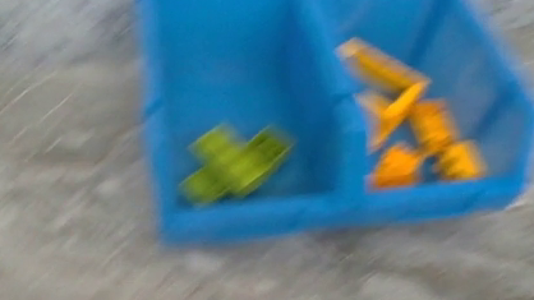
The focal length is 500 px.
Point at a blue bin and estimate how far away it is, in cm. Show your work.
Pixel: (238, 224)
Edges: (144, 109), (528, 90)
Span in the image = sqrt((528 - 144)^2 + (109 - 90)^2) = 384 px
Real span: about 30.3 cm
Distance = focal length * real span / span in the image = 500 * 30.3 / 384 = 39.5 cm
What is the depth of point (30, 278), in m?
0.401
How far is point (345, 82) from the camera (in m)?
0.389
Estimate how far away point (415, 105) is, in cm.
50.6
